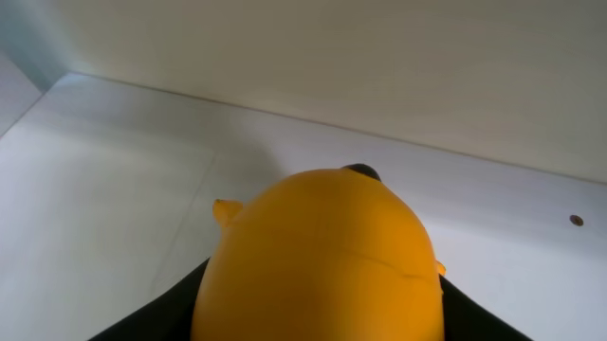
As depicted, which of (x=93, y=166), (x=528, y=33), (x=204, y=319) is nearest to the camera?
(x=204, y=319)

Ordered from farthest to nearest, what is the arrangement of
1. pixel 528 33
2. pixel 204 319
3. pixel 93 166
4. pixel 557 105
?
1. pixel 93 166
2. pixel 557 105
3. pixel 528 33
4. pixel 204 319

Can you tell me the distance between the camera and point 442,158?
0.225 m

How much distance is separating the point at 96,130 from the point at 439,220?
25.3 centimetres

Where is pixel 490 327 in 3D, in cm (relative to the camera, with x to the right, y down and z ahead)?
(4.0, 3.2, 6.2)

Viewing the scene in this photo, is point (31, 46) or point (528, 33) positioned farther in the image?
point (31, 46)

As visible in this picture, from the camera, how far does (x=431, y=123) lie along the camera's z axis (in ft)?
0.726

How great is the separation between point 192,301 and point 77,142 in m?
0.212

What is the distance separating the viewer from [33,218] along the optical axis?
0.629 feet

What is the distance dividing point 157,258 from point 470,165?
220 mm

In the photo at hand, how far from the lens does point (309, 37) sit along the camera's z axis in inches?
7.40

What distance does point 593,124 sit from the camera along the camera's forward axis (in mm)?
190

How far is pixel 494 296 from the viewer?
0.174 meters

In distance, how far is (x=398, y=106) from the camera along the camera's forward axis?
21.5 cm

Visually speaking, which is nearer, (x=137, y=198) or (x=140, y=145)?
(x=137, y=198)

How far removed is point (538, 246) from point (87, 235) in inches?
11.01

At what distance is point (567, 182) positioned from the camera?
8.59 inches

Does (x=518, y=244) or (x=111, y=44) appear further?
(x=111, y=44)

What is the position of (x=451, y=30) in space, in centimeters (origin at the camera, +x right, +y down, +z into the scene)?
(8.4, -7.6, 16.5)

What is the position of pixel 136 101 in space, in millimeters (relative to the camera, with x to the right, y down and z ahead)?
(-129, -56, 245)

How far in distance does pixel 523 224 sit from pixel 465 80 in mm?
102

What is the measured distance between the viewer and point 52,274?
17.4cm

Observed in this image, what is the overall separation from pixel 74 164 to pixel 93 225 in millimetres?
54
